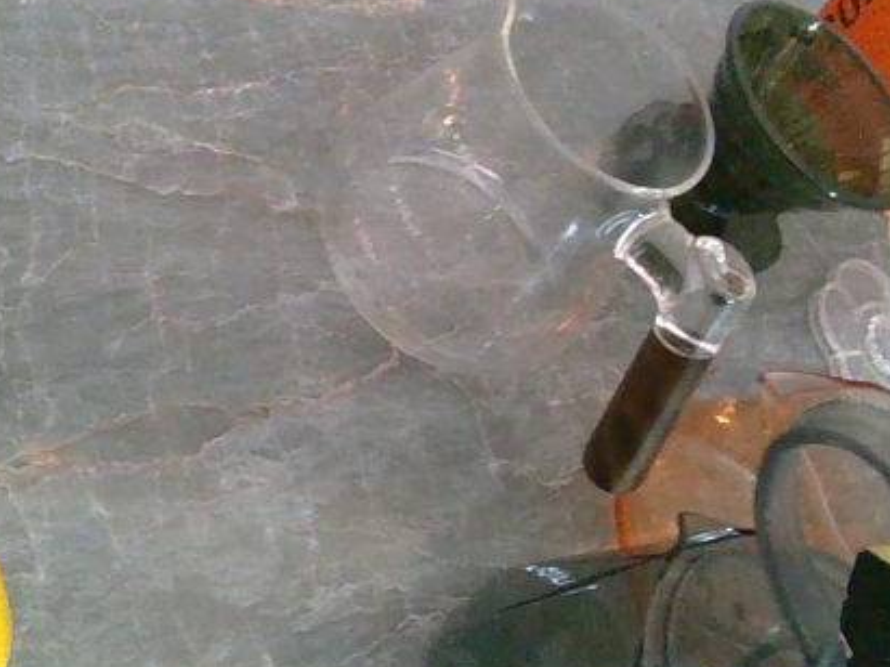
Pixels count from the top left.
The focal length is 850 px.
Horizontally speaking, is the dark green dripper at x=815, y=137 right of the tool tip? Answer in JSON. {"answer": true}
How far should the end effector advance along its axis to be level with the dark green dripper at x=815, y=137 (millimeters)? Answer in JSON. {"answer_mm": 319}
